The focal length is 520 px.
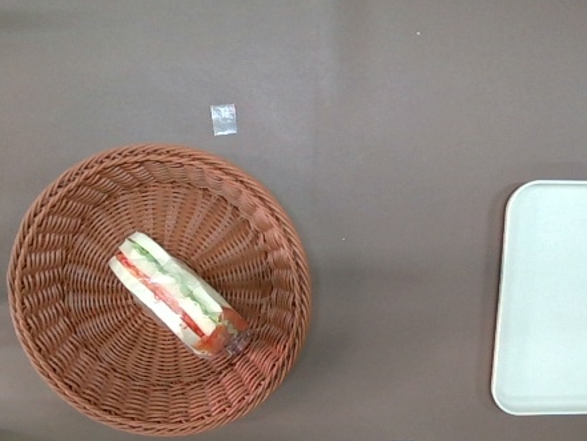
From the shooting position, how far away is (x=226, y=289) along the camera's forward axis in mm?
543

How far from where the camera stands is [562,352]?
1.915 ft

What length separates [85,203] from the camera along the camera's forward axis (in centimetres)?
51.3

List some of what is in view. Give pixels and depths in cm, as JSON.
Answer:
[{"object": "sandwich", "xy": [176, 297], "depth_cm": 45.3}, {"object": "basket", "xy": [69, 348], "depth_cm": 52.3}]

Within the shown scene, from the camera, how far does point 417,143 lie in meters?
0.557

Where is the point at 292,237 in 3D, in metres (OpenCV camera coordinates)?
(-0.002, 0.017, 0.499)

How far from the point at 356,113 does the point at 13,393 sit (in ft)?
1.590

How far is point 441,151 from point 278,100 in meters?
0.179

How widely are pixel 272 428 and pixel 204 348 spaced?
19.4 cm

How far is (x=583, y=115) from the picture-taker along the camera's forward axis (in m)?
0.566

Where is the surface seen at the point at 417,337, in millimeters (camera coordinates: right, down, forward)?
(138, 132, 574)

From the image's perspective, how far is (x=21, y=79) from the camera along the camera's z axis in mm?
526

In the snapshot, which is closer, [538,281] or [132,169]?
[132,169]

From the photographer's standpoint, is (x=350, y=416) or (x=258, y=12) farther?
(x=350, y=416)

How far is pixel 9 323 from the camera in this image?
54.5 centimetres

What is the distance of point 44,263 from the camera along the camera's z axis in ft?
1.664

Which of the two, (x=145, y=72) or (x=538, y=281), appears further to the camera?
(x=538, y=281)

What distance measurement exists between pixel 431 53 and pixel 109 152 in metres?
0.339
